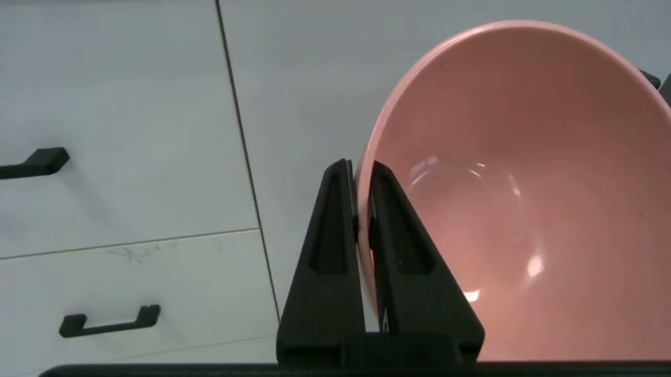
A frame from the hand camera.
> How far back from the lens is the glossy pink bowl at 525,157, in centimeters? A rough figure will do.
Roughly 17 centimeters.
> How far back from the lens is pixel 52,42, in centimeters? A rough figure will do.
Roughly 22 centimeters.
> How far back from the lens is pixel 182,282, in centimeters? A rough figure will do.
Roughly 38 centimeters.
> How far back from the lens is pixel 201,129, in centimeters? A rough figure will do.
Roughly 27 centimeters.
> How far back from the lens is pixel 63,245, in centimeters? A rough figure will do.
Roughly 32 centimeters.
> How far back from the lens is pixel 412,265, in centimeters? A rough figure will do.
Roughly 8 centimeters.
